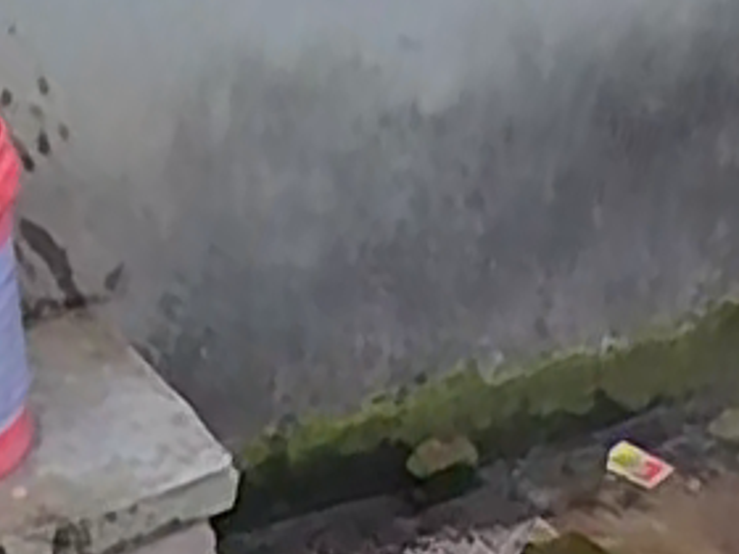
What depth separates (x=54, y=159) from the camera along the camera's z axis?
1.977 meters

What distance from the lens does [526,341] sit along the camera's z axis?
248.6 centimetres

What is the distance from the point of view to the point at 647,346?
8.409 ft

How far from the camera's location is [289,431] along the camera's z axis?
7.609ft

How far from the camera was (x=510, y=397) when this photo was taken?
244.2 cm

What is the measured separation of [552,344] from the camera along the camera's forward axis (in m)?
2.502

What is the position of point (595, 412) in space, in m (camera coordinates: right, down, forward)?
(0.362, 0.220, 2.539)

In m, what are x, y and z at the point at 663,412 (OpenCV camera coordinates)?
(0.474, 0.221, 2.555)

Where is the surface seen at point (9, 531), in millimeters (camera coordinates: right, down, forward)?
(-389, 275, 1649)

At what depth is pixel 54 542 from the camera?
1622mm

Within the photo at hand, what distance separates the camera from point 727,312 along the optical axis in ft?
8.428

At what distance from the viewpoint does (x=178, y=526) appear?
170.3 centimetres
